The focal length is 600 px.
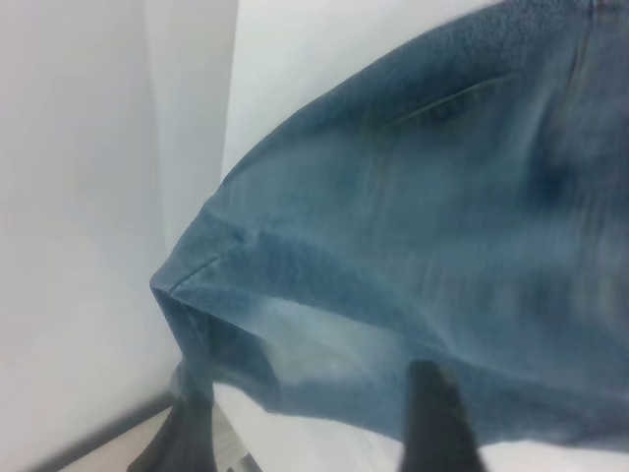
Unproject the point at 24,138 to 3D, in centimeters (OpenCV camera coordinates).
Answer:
(-23.1, -8.4, 48.7)

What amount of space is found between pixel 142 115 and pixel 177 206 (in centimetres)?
12.2

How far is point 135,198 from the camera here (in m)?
0.616

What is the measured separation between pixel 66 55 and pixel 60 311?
31.6cm

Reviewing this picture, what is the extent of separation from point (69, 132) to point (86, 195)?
0.079 metres

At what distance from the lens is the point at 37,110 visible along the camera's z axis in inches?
18.82

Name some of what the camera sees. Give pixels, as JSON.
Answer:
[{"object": "pants", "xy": [432, 226]}]

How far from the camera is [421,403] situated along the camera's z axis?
0.344 ft

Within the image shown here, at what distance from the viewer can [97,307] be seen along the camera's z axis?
2.322 ft

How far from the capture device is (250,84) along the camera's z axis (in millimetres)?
411

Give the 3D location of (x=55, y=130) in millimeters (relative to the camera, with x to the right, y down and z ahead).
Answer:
(-211, -93, 501)

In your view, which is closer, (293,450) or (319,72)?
(319,72)

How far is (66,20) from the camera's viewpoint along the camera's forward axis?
44.3 cm

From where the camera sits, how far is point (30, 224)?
0.554m

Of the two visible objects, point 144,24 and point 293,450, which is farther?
point 293,450

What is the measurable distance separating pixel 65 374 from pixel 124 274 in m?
0.174

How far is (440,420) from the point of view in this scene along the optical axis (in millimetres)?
97
